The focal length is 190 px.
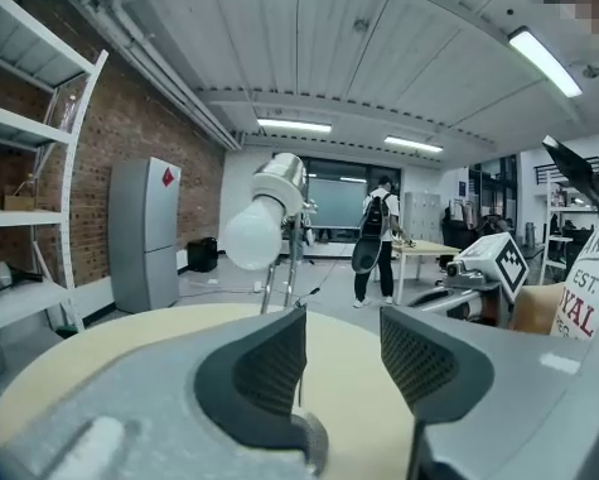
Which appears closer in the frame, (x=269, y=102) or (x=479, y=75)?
(x=479, y=75)

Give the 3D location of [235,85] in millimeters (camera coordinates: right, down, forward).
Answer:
(-1027, -2167, 2224)

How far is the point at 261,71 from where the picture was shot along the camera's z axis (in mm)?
1896

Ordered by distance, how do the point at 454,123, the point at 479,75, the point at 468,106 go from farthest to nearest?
the point at 454,123 > the point at 468,106 > the point at 479,75

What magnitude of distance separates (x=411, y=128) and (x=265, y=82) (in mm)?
2349

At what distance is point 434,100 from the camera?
176.1 cm

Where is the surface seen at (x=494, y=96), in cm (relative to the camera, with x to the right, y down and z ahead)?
(236.1, -176.2, 117.4)

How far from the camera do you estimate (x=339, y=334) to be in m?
0.60

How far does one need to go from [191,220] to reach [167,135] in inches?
57.45

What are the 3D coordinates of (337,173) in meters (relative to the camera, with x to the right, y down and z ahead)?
(0.924, -1.674, 4.531)

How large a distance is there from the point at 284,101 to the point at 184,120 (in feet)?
5.20

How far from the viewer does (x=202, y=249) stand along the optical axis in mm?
3151

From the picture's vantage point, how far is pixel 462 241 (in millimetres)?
2336

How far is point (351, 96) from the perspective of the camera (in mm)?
2184

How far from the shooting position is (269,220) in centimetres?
15.4

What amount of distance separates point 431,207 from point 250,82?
15.507ft

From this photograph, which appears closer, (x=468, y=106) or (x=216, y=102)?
(x=468, y=106)

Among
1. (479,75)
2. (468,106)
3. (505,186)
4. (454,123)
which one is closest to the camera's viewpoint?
(479,75)

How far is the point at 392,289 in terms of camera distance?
8.042 feet

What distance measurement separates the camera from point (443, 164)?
12.922 ft

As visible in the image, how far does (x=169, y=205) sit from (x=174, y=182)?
243mm

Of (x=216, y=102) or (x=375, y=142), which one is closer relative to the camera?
(x=216, y=102)

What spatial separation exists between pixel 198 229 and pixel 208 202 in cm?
62.3
